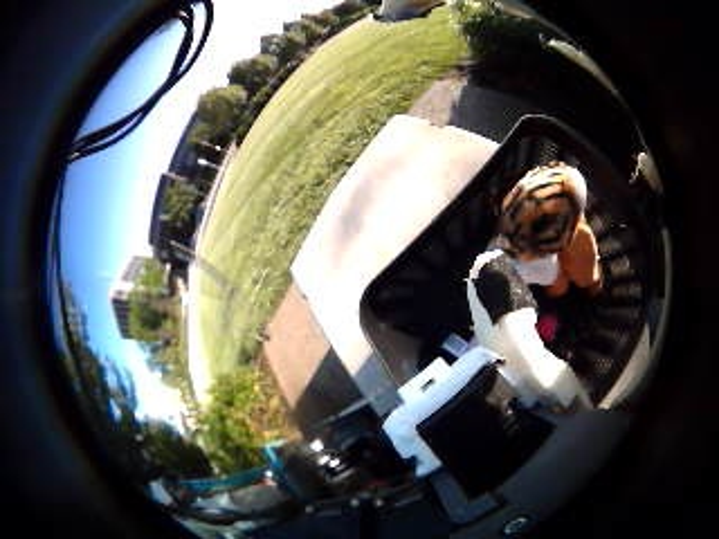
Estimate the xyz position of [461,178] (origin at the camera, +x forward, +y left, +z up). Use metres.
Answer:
(0.267, -0.193, 0.164)

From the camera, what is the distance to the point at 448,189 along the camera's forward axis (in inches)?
11.12

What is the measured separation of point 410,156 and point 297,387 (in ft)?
5.91

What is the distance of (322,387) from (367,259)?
1.25 m

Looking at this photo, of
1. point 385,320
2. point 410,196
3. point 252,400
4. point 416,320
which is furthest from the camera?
point 252,400

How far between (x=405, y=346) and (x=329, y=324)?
0.862ft

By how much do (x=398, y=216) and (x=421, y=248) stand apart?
0.18m

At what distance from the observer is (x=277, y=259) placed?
1.69 meters

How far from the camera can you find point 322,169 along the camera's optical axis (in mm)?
1433

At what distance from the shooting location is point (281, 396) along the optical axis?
4.717 feet

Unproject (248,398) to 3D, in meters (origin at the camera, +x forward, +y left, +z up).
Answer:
(1.300, 1.179, -1.425)

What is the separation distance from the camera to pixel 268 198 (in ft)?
7.08

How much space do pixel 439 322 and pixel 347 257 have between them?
0.25m

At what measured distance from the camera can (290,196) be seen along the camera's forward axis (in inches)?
67.78

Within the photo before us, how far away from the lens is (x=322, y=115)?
5.638ft

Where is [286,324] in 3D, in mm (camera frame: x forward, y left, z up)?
(1479, 677, -554)

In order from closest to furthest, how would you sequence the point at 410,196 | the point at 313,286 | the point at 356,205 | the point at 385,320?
the point at 385,320, the point at 410,196, the point at 356,205, the point at 313,286

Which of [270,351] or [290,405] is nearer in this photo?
[290,405]

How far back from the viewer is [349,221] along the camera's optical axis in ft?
1.38

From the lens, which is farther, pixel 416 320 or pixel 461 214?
pixel 416 320

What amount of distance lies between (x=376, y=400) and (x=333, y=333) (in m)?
0.19

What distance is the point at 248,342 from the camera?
2032 mm

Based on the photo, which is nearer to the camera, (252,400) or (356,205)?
(356,205)
